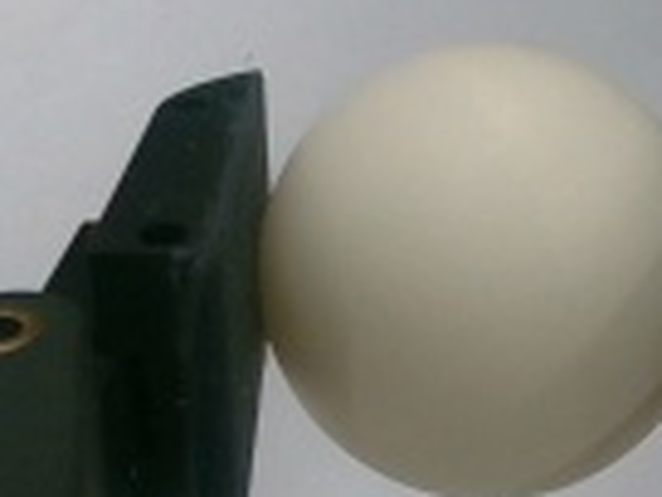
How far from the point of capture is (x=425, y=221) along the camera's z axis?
0.095 meters

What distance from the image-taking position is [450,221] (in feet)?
0.311

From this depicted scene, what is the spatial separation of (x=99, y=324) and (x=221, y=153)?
2.2 centimetres

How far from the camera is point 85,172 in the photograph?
33.3 cm

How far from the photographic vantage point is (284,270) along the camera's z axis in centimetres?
10.3

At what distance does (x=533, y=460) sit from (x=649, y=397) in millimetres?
13

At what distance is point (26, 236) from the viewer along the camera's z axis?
0.316 meters

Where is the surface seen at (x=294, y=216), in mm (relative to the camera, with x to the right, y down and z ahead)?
(-3, -3, 104)

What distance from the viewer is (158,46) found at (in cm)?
37.5

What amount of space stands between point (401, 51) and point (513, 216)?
29.2cm

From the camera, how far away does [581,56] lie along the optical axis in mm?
380

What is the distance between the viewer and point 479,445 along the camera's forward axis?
9.8 cm

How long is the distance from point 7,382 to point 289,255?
0.036 metres

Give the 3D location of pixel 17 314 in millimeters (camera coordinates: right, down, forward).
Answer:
(-24, 5, 81)

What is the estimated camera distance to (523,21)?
1.288 feet

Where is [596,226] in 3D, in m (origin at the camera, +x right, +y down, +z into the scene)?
(0.024, -0.002, 0.094)
